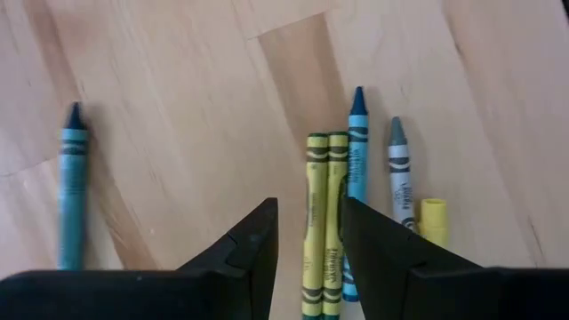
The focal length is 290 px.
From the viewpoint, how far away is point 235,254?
0.063 m

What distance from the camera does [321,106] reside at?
0.420 feet

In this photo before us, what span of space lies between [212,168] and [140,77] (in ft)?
0.170

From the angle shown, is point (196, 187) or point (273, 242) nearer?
point (273, 242)

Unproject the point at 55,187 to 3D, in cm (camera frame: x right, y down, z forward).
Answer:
(-10.5, 1.1, 12.9)

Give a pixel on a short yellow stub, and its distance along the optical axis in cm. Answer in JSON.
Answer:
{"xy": [434, 219], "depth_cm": 12.1}

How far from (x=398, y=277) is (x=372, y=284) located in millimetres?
15

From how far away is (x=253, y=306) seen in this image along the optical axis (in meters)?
0.061

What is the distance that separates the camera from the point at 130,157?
0.129m

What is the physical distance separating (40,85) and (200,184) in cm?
8.5

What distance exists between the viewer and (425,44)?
127 mm

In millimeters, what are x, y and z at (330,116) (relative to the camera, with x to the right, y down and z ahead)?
(19, -20, 128)

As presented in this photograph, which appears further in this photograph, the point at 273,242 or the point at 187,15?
the point at 187,15

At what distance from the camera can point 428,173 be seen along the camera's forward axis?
0.128m

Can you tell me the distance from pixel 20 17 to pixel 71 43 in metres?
0.025

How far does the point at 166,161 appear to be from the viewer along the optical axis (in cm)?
12.9

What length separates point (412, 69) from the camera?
12.7 centimetres
